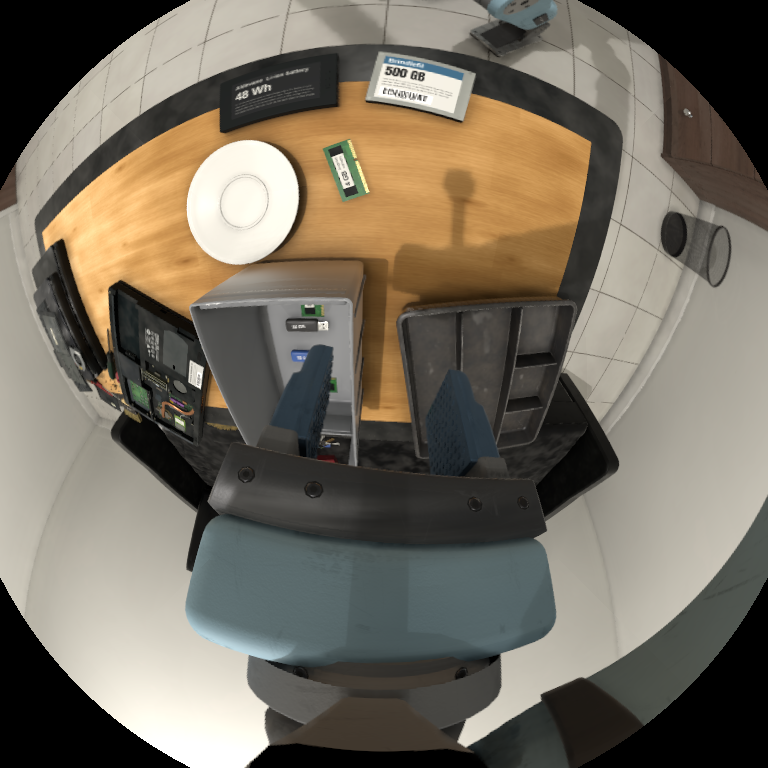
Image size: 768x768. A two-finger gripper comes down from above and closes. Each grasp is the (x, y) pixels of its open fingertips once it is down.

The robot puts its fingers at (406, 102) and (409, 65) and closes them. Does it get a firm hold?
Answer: No

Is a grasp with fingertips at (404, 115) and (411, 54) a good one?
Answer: Yes

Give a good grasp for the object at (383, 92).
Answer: [[412, 118], [429, 56]]

